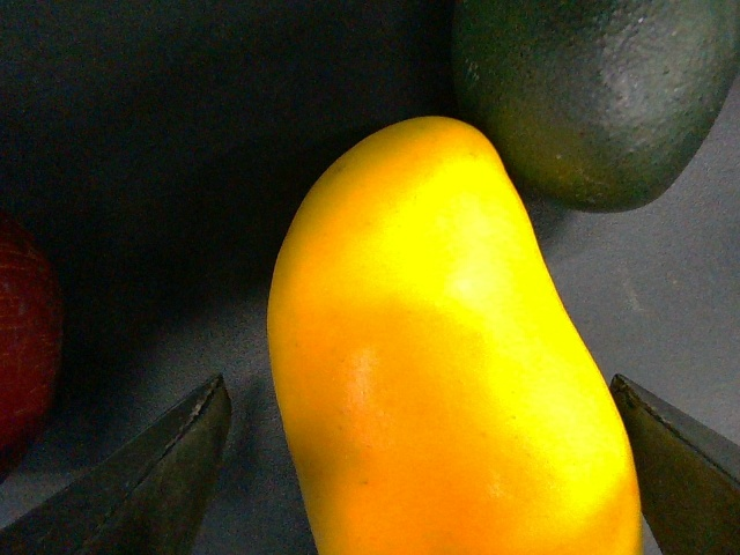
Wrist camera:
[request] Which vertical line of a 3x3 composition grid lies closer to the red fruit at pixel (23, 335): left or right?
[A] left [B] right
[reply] A
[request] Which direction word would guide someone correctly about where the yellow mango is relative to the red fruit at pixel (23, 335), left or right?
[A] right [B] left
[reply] A
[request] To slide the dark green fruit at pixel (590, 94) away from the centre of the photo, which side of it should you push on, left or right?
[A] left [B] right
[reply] A
